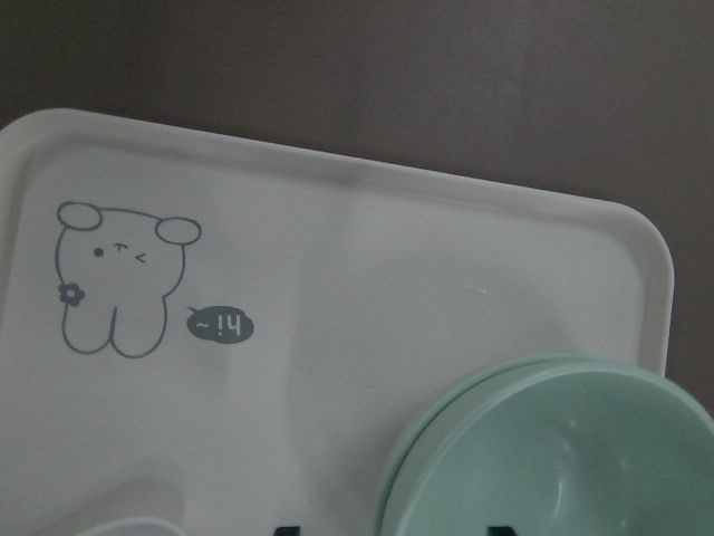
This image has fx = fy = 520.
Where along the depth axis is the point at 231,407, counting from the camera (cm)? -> 22.6
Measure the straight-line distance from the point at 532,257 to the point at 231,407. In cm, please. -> 15.3
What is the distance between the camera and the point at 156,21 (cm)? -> 22.9
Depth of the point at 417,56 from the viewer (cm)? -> 24.3
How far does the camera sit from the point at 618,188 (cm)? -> 25.4
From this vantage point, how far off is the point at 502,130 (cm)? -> 24.7
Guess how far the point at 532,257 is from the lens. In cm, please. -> 24.5
